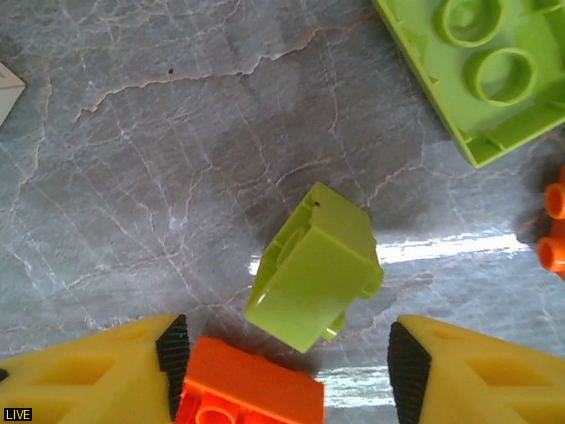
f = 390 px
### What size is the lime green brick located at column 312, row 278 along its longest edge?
4.3 cm

